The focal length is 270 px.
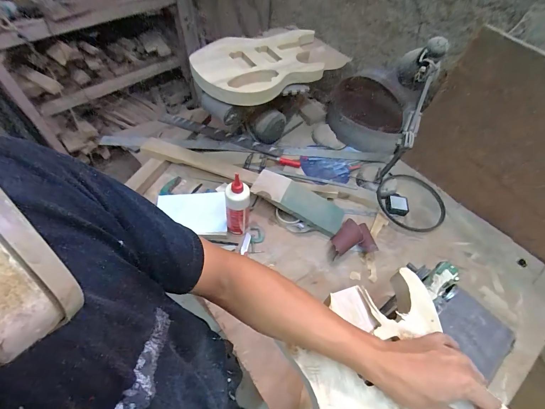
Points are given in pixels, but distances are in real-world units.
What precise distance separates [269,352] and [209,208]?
461 mm

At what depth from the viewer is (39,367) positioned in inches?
5.96

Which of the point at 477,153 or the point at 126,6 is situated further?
the point at 126,6

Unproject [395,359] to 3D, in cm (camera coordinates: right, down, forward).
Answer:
(15.2, 19.0, 33.4)

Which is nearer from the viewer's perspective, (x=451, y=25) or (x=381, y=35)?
(x=451, y=25)

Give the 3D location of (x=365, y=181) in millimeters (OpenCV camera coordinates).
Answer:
(333, -83, 973)

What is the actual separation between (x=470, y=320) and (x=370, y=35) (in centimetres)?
103.1

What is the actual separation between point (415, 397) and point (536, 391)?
3.321 feet

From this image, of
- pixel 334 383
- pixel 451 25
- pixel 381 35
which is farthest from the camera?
pixel 381 35

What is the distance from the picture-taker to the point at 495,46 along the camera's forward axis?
672mm

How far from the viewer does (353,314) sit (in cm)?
42.5

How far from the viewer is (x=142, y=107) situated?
162.9 centimetres

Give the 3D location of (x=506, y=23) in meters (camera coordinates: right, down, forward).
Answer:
(0.646, -0.500, 0.753)

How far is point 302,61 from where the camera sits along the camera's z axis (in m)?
0.884

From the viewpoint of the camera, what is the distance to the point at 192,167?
903 millimetres

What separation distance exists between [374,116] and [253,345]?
93.1 centimetres

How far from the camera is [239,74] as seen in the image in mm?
774

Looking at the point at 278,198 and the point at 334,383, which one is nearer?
the point at 334,383

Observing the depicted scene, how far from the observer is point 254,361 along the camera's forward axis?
641 mm

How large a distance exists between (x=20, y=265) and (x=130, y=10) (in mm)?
1492

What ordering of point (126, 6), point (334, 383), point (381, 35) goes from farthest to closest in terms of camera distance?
point (126, 6), point (381, 35), point (334, 383)

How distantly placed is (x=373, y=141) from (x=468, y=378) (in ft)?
2.871

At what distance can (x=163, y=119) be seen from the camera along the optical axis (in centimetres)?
100.8
